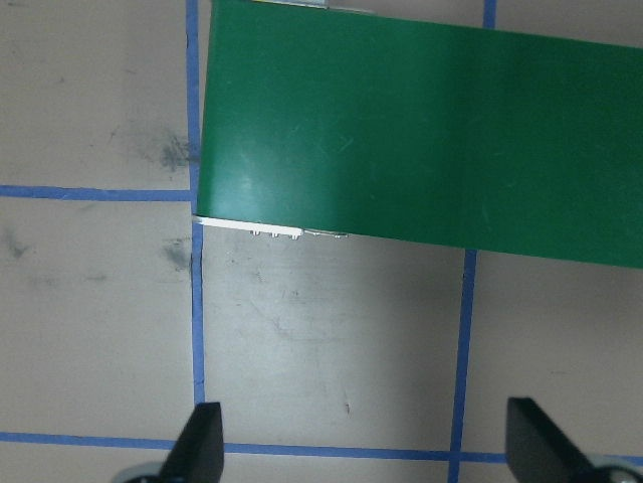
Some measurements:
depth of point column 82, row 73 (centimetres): 39.5
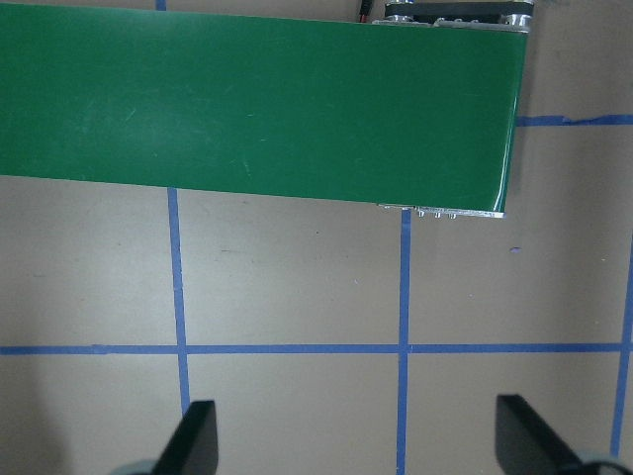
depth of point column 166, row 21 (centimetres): 39.3
